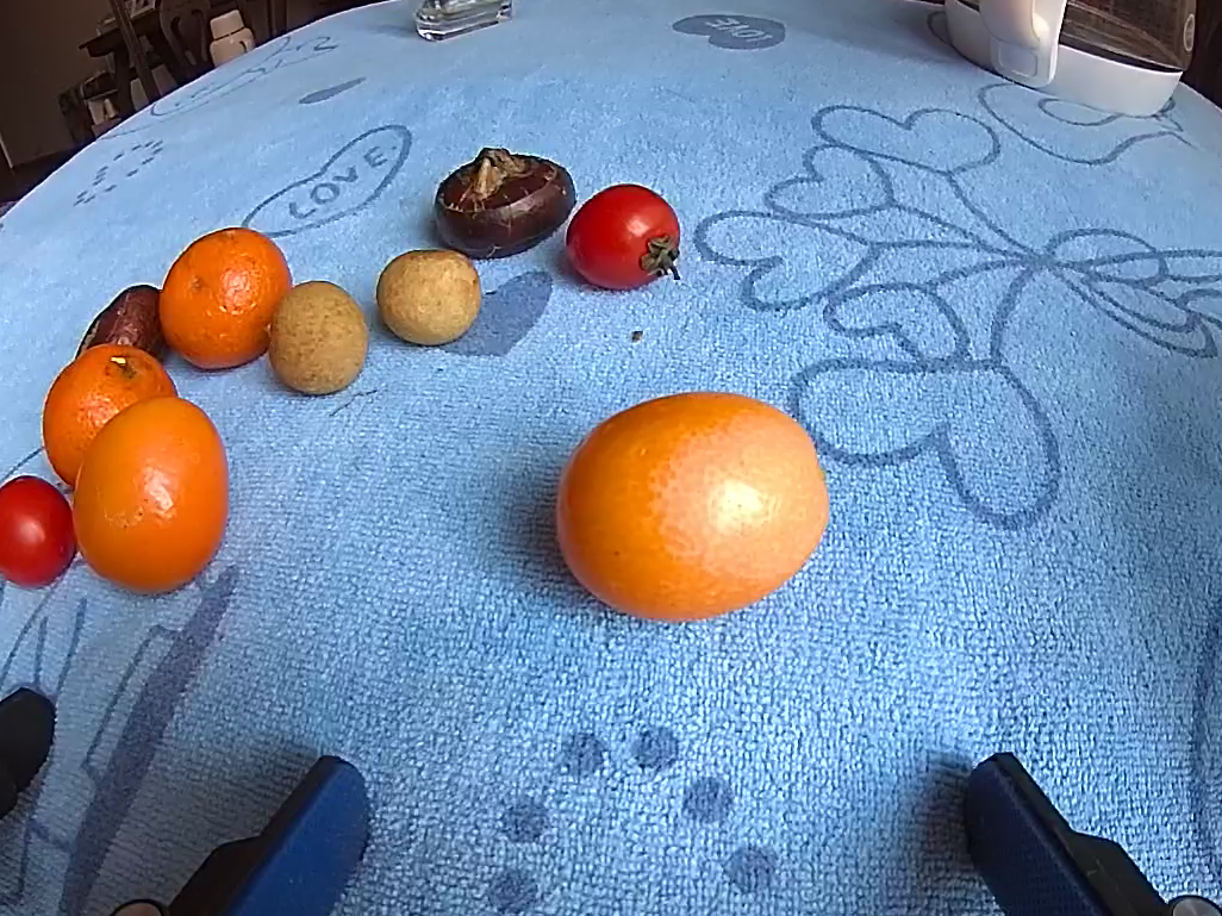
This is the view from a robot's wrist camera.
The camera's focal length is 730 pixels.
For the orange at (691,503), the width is 4.2 centimeters.
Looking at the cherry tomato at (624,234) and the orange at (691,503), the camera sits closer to the orange.
